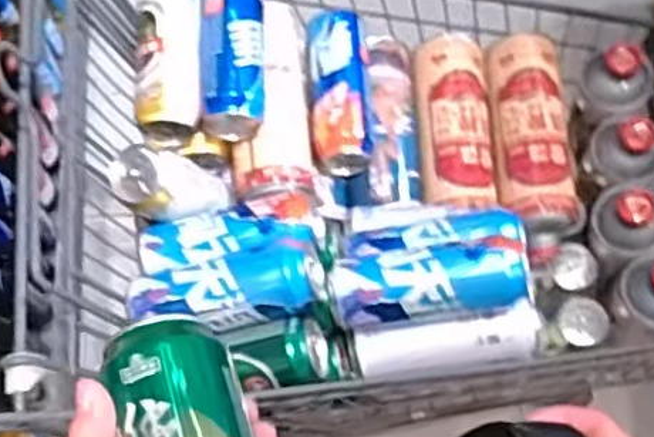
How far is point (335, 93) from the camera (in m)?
0.88
